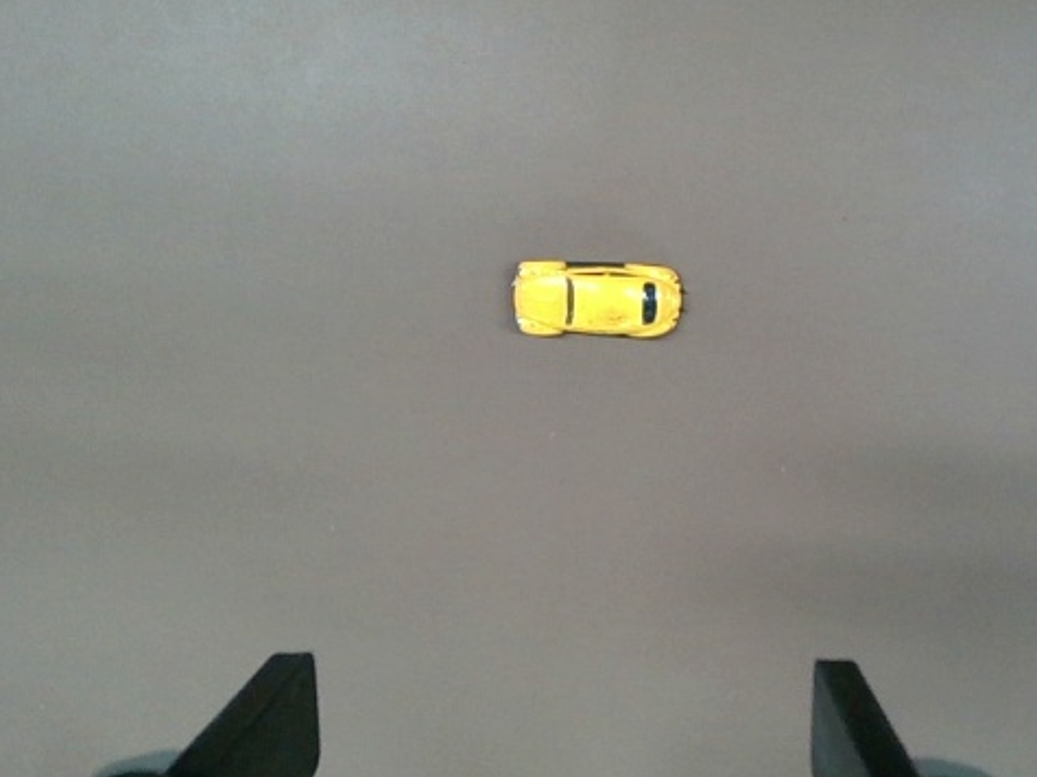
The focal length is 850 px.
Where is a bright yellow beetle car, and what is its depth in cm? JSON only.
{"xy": [614, 300], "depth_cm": 52.2}
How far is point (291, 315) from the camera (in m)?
0.564
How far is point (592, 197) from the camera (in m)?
0.547
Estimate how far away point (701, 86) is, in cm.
53.2
